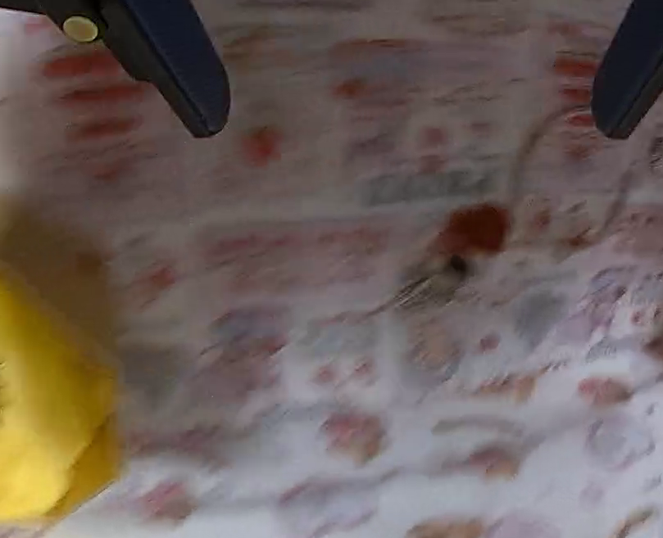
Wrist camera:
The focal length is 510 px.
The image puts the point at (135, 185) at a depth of 15 centimetres.
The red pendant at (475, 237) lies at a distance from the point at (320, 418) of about 10 centimetres.
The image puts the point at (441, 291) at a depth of 20 centimetres.
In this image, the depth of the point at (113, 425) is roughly 15 centimetres.
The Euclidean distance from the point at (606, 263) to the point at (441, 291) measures 9 centimetres.
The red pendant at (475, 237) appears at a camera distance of 19 centimetres.
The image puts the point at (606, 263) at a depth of 22 centimetres.
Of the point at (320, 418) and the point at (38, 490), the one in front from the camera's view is the point at (38, 490).
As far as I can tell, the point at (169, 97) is 9 centimetres from the camera.
